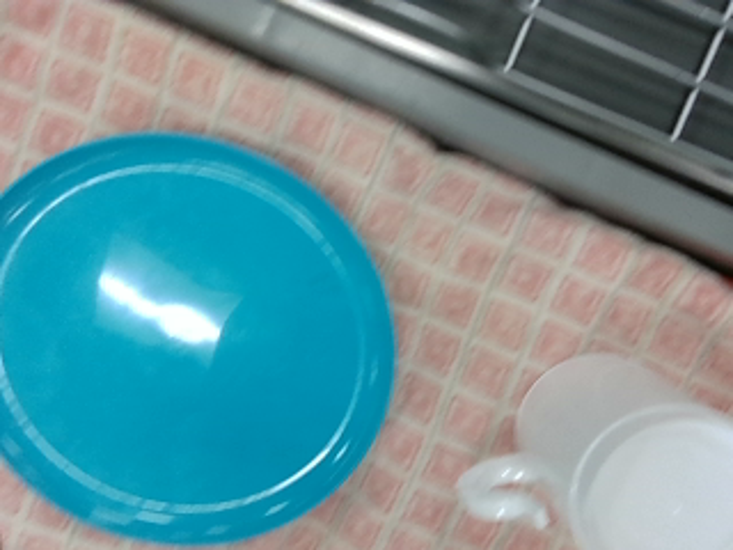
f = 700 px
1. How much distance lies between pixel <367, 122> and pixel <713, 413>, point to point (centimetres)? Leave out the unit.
15.9
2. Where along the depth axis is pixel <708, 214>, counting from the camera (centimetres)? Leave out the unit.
26.1
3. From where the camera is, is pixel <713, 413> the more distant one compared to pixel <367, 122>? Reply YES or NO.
NO
